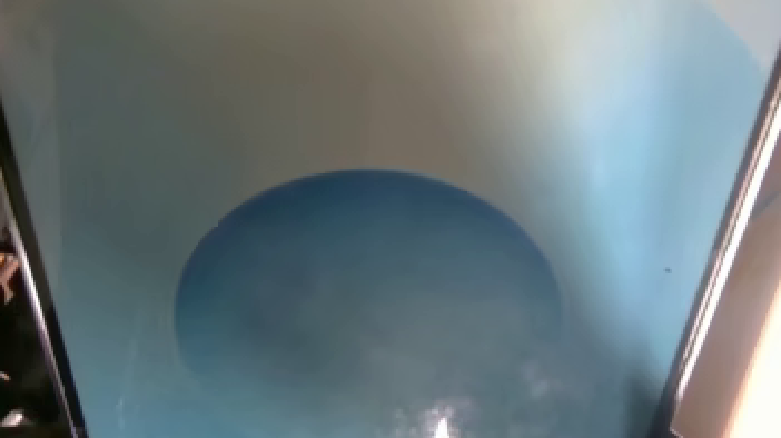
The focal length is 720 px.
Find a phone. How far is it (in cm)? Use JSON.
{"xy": [383, 85], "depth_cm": 6.8}
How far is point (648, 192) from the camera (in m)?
0.073
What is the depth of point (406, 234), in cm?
7.6
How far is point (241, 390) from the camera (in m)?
0.086
